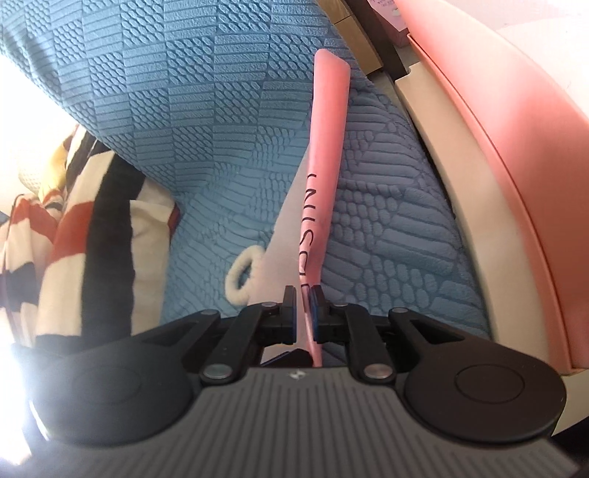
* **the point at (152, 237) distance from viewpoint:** 36.0 cm
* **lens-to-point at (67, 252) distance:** 27.7 cm
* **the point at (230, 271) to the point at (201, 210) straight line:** 13.9 cm
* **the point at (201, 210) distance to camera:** 36.1 cm
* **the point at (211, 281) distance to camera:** 29.1 cm
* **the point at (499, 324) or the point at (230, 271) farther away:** the point at (230, 271)
